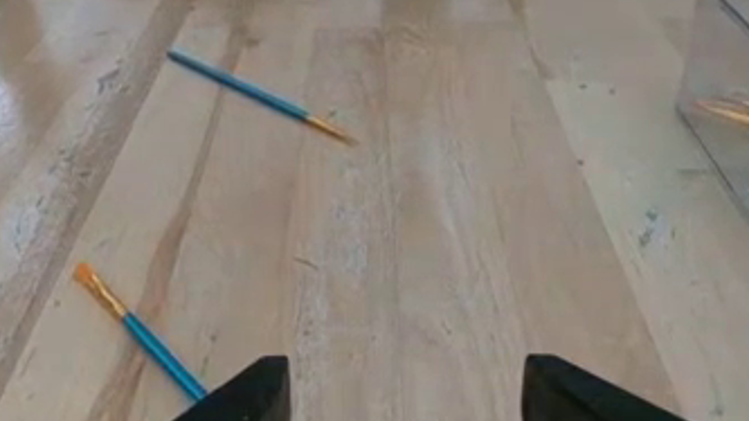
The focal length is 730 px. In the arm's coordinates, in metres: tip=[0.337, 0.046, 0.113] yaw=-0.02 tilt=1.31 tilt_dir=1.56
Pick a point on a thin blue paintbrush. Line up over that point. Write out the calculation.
Thin blue paintbrush: pixel (163, 356)
Spot straight below the gripper: below the image
Error right in the image: about -0.079 m
Error up in the image: about 0.116 m
Image right, in the arm's axes = (cos(yaw), sin(yaw)) = (cos(-0.02), sin(-0.02)) = (1.000, -0.020)
Image up, in the arm's axes = (-sin(yaw), cos(yaw)) = (0.020, 1.000)
Move = error right * image right + error up * image up = -0.079 * (1.000, -0.020) + 0.116 * (0.020, 1.000) = (-0.077, 0.118) m
Goal = tip + move = (0.337, 0.046) + (-0.077, 0.118) = (0.260, 0.164) m
Distance to move = sqrt((-0.077)^2 + 0.118^2) = 0.141 m
Already lined up (within 0.02 m)? 0.141 >= 0.02, so no
